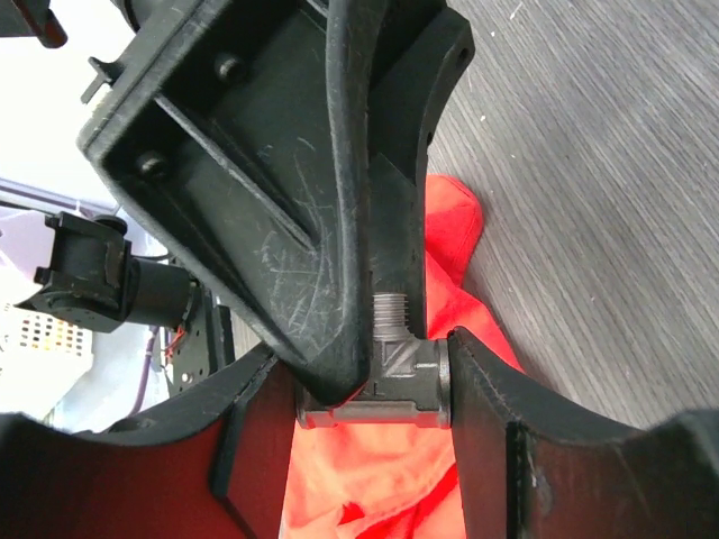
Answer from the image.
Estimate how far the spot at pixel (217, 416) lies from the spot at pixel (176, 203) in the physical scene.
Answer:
roughly 6.0 cm
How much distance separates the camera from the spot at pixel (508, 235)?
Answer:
I'd say 25.6 cm.
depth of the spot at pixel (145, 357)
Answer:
Estimated at 55.5 cm.
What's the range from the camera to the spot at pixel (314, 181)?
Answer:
11.1 cm or so.
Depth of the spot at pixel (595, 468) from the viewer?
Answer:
4.5 cm or so.
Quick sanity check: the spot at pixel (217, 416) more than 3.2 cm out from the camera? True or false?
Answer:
True.
